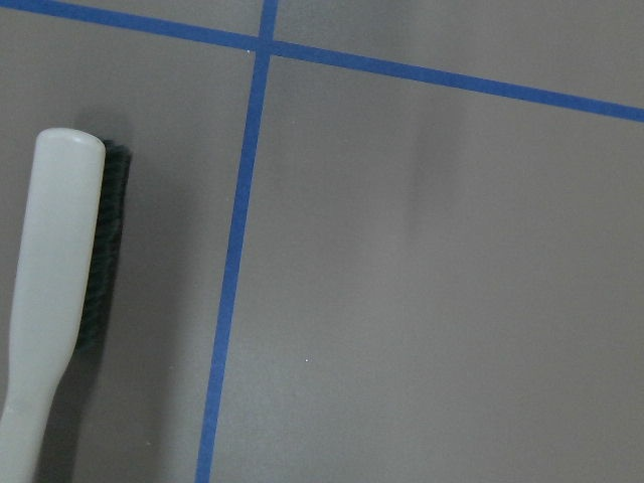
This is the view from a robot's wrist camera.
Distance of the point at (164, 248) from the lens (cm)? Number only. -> 32.2
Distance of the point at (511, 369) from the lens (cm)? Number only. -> 35.1
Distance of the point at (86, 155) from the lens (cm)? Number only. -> 26.3
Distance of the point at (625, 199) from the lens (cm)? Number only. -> 35.2
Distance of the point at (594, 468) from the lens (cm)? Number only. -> 36.2
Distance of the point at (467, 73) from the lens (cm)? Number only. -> 33.6
